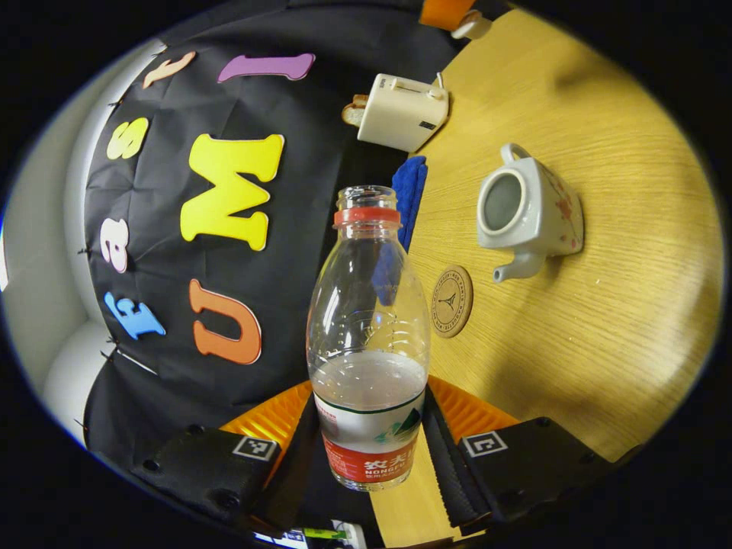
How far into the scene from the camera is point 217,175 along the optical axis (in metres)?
0.492

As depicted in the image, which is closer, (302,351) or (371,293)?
(371,293)

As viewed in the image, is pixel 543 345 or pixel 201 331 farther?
pixel 201 331

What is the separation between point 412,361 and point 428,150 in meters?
0.475

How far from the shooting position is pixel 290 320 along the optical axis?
1.996 feet

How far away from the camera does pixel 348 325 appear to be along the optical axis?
91 mm

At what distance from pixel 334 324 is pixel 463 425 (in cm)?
7.3

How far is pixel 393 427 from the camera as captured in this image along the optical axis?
0.286ft

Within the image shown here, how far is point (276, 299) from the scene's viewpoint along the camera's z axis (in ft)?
1.949

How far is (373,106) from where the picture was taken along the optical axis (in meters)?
0.323

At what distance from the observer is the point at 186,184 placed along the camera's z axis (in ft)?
1.604

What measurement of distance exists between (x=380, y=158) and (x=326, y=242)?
0.268 m

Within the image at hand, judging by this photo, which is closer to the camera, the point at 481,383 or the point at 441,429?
the point at 441,429

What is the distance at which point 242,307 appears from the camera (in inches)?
23.65

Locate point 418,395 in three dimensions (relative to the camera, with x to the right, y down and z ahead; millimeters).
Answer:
(23, 62, 95)

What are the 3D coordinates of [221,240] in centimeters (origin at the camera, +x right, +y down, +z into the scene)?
(-38.3, -10.3, 55.3)

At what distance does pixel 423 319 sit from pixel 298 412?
7.7 centimetres

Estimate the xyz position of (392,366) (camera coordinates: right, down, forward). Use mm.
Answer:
(10, 42, 91)

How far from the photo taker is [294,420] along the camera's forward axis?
0.282 feet

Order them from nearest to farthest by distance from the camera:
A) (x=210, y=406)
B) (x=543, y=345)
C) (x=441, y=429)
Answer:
(x=441, y=429)
(x=543, y=345)
(x=210, y=406)

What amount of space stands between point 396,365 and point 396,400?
0.018 metres

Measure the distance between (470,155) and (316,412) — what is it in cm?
35.1

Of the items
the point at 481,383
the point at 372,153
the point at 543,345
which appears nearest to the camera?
the point at 543,345
